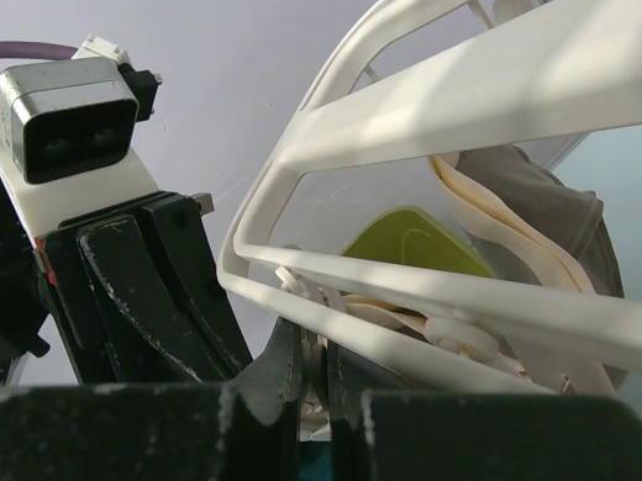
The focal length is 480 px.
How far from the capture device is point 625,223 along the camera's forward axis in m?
0.56

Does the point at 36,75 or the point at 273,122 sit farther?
the point at 273,122

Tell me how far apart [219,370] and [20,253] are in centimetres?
15.5

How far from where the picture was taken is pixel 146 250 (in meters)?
0.19

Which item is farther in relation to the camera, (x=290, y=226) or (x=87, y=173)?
(x=290, y=226)

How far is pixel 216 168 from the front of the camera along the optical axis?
68.6 cm

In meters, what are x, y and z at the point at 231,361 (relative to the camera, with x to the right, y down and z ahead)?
(-0.038, 0.050, 0.197)

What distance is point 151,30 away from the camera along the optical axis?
0.58 m

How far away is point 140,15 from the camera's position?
1.860 ft

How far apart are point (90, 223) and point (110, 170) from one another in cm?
3.0

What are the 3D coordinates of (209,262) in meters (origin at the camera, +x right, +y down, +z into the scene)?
(-0.049, 0.009, 0.206)

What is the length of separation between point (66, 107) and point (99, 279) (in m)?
0.06

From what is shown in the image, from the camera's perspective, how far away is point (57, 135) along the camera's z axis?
170mm

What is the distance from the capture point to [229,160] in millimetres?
685

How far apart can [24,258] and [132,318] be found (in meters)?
0.13

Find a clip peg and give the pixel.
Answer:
(314,369)

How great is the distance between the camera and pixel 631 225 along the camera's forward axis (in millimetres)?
553

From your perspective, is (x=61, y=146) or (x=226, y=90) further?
(x=226, y=90)
